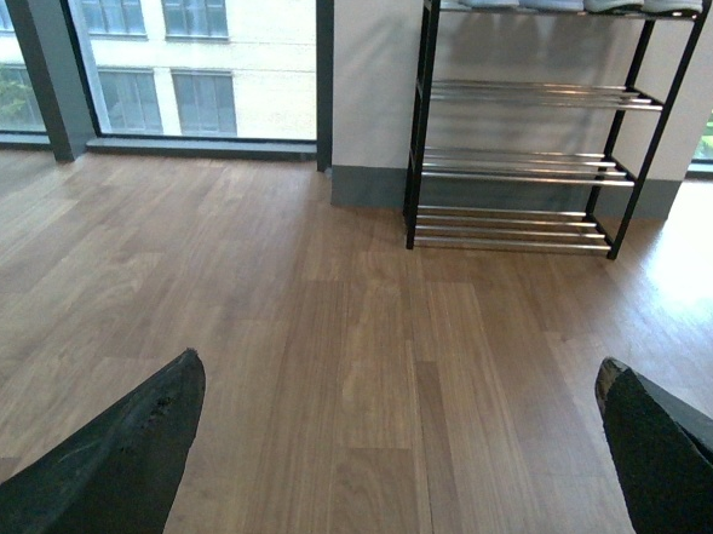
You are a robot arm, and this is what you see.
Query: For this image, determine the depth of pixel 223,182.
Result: Approximately 149 centimeters.
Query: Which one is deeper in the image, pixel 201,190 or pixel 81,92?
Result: Pixel 81,92.
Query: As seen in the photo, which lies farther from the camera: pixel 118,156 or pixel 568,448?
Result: Pixel 118,156.
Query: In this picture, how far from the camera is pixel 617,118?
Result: Approximately 129 centimeters.
